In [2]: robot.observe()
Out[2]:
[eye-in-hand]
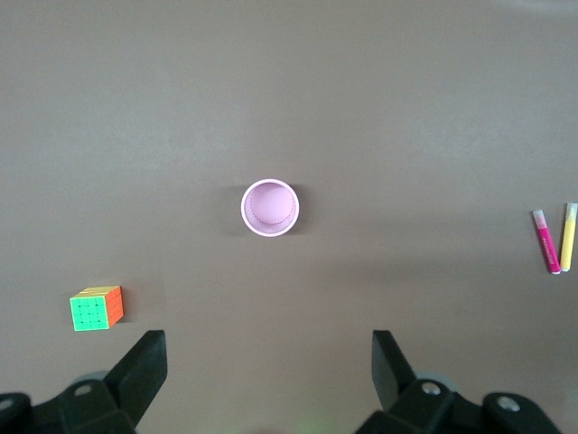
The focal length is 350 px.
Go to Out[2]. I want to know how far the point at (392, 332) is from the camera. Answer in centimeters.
About 67.9 cm.
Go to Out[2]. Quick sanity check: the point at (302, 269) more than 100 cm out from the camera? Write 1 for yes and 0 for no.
0
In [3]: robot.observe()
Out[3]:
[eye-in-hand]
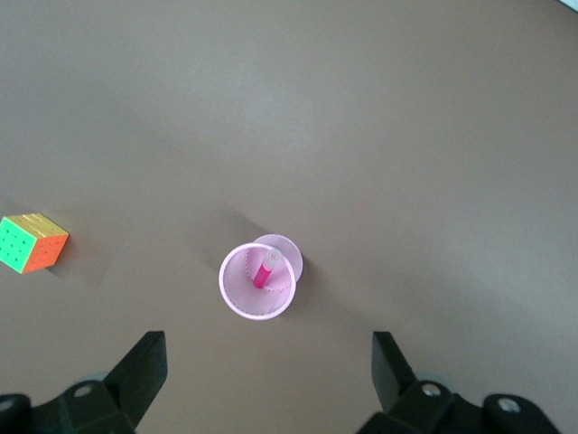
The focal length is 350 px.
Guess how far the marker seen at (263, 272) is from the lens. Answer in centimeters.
About 42.0 cm.
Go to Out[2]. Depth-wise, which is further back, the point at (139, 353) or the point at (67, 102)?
The point at (67, 102).
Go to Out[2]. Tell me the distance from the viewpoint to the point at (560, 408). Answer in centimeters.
About 71.2 cm.
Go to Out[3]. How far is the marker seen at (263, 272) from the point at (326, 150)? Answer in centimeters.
About 18.0 cm.
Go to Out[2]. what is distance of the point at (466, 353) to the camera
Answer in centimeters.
About 69.0 cm.
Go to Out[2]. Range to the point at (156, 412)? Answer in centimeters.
About 68.7 cm.
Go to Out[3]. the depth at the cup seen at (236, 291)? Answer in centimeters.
About 43.4 cm.
